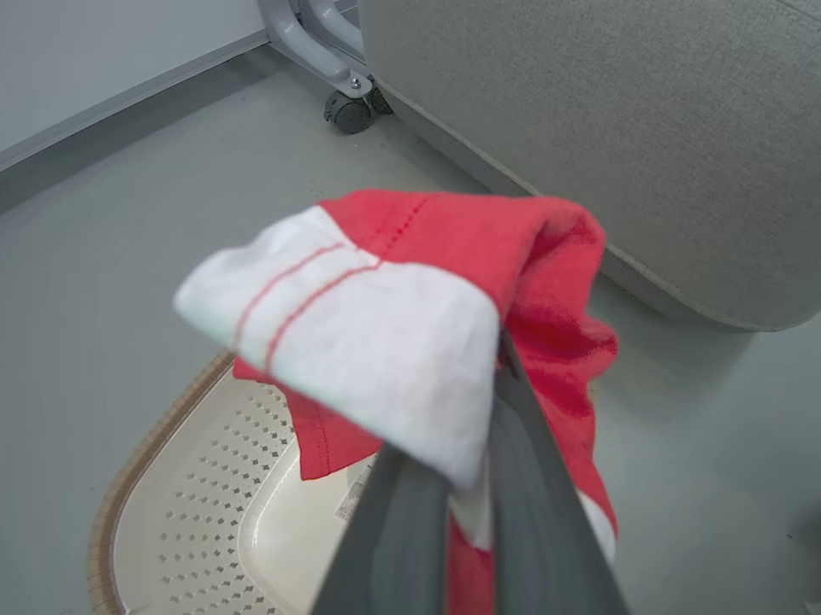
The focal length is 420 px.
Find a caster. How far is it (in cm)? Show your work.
Position in the image: (348, 114)
Endpoints: (325, 106), (371, 122)
Size in pixels = √((371 − 325)² + (122 − 106)²) = 49 px
True size ≈ 6.8 cm
Depth = focal length × true size ÷ size in pixels = 420 × 6.8 ÷ 49 = 58.3 cm
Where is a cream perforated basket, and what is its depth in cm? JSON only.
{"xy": [215, 530], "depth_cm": 31.1}
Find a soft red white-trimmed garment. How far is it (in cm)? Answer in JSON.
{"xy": [359, 306], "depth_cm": 6.9}
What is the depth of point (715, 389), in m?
0.45
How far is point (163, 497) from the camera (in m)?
0.27
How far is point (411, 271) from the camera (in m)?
0.07
